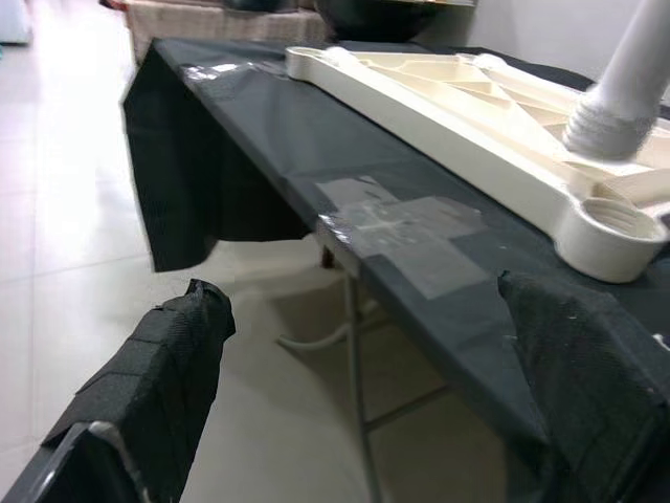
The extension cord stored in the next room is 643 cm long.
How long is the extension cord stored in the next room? 643 cm
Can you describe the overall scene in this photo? A folding table draped in a dark cover stands on a pale tiled floor, with pieces of clear tape stuck to the cover. A large cream-coloured plastic frame with ribs and round sockets lies on top, with a whitish threaded tube above it. Two black-wrapped gripper fingers reach in from the lower left and right.
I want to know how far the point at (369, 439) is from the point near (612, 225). 667 mm
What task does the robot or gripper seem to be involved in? Assembling a plastic piece of furniture
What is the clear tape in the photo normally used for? It is used to stick things together or hold them in place.
